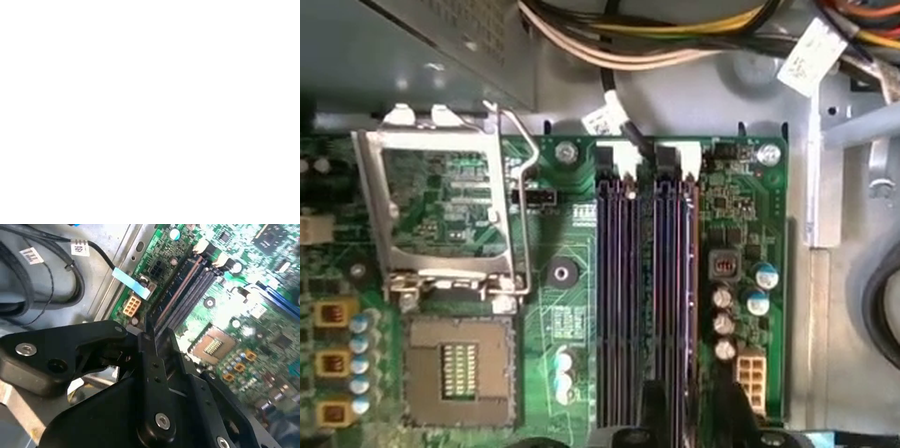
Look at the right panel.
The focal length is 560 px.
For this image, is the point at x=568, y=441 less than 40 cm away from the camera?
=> Yes.
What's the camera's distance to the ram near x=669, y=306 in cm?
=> The camera is 19.2 cm from the ram near x=669, y=306.
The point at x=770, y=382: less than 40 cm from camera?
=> Yes.
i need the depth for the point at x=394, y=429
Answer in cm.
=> The depth is 21.2 cm.
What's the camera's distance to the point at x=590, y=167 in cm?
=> Looks like 19.9 cm.
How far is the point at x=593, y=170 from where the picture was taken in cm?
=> 19.9 cm.
